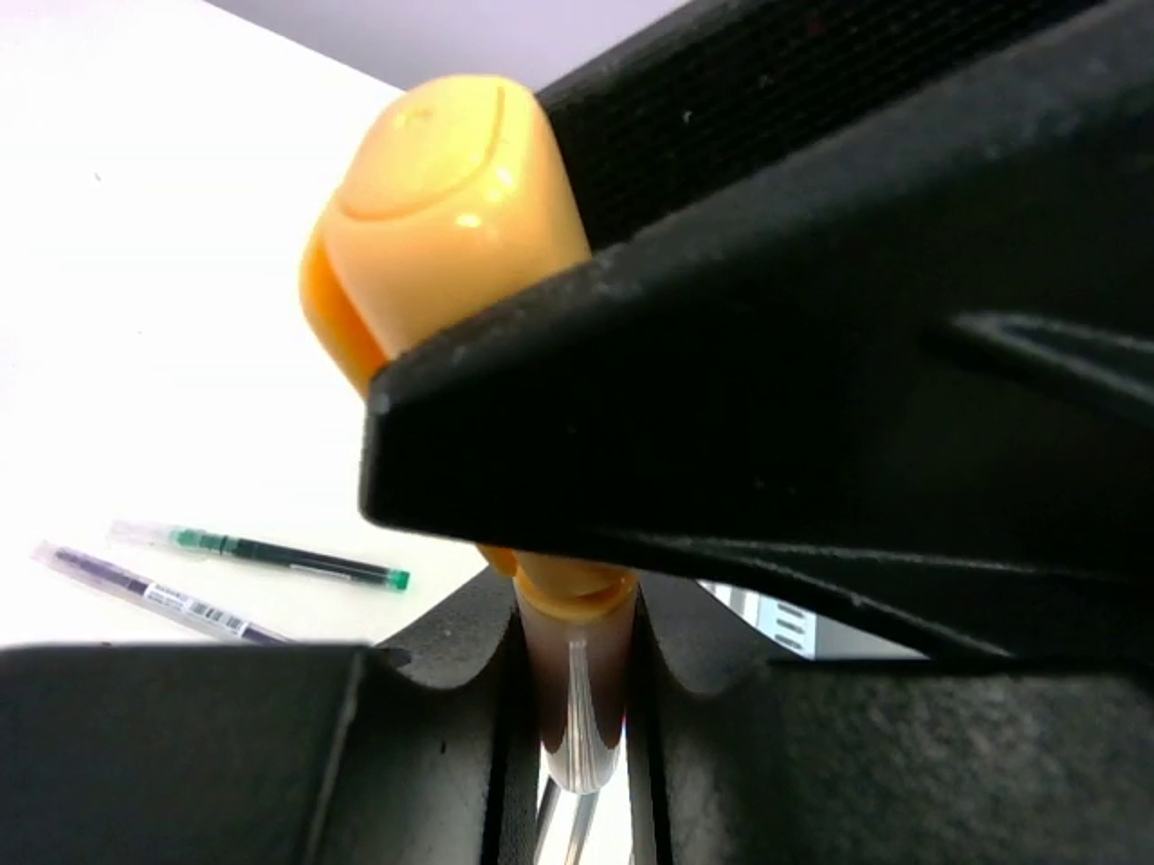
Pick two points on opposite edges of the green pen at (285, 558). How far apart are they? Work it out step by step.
True size ≈ 14.3 cm
Edges: (113, 524), (407, 583)
Size in the image = √((407 - 113)² + (583 - 524)²) = 300 px
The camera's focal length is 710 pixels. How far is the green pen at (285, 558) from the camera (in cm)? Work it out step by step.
Distance = focal length × true size / size in the image = 710 × 14.3 / 300 = 33.8 cm
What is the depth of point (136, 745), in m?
0.03
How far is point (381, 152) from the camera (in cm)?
5.5
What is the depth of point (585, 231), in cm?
6.4
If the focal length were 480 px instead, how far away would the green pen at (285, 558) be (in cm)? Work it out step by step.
Distance = focal length × true size / size in the image = 480 × 14.3 / 300 = 22.9 cm
